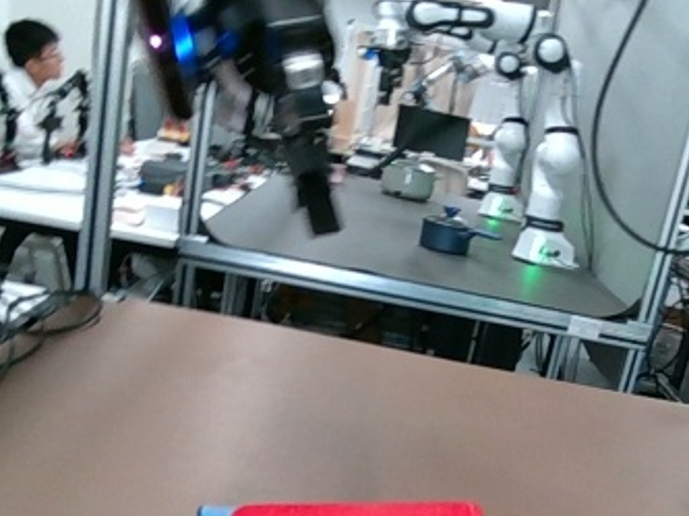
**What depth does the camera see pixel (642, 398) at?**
Approximately 1.39 m

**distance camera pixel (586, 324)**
Approximately 2.13 m

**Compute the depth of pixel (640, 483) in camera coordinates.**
Approximately 1.02 m

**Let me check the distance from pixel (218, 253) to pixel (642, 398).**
Approximately 1.06 m

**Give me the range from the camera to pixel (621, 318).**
Approximately 2.20 m

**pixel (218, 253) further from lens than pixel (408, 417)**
Yes

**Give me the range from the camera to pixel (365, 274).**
Approximately 2.09 m

